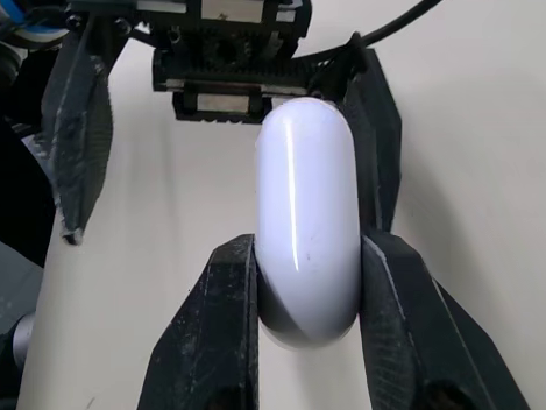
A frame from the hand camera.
As for the spot at x=199, y=360 and the spot at x=184, y=70, the farther away is the spot at x=184, y=70.
As for the spot at x=300, y=347 and the spot at x=377, y=171, the farther away is the spot at x=377, y=171.
As for the spot at x=64, y=285 and the spot at x=334, y=204, the farther away is the spot at x=64, y=285.
The case near x=306, y=210 is at a depth of 8.4 cm.
From the lens, the spot at x=220, y=336 is about 6.5 cm away.
The actual distance between the spot at x=64, y=285 and the spot at x=199, y=360 is close to 24.5 cm.
